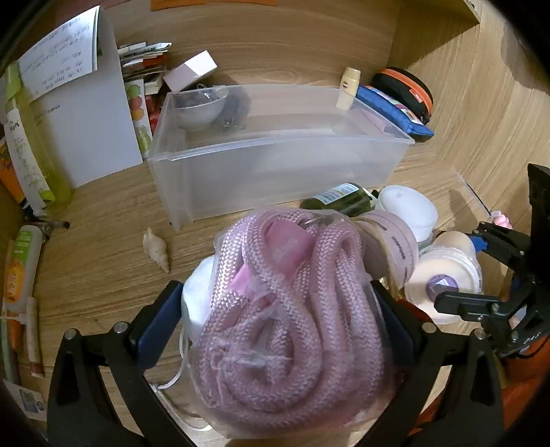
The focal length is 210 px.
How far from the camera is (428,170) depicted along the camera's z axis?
0.974ft

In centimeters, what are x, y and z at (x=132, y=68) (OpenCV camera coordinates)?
(-15.8, -17.1, 14.5)

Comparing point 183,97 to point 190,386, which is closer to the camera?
point 190,386

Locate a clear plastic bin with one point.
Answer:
(275, 155)

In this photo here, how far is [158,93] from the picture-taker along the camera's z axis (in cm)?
20.9

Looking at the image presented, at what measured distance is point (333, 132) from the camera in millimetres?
321

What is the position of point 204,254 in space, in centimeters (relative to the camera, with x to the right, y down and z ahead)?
(-5.7, 2.6, 16.3)

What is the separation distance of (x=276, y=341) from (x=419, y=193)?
0.20 meters

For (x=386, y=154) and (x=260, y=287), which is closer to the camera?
(x=260, y=287)

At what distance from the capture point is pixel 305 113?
293 millimetres

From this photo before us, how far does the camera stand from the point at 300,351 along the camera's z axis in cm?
6.6

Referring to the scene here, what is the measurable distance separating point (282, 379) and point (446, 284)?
143 millimetres

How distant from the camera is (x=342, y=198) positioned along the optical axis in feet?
0.54

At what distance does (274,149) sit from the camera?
14.5 centimetres

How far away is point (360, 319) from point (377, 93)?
17.50 inches

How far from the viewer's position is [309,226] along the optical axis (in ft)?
0.33

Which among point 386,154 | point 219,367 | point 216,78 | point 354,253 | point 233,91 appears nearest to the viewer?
point 219,367

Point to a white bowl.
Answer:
[199,110]

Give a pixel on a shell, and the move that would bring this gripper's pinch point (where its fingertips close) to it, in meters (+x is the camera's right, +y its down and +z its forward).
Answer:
(156,249), offset (-0.092, -0.013, 0.016)

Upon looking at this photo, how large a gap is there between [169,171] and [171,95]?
15.4 cm
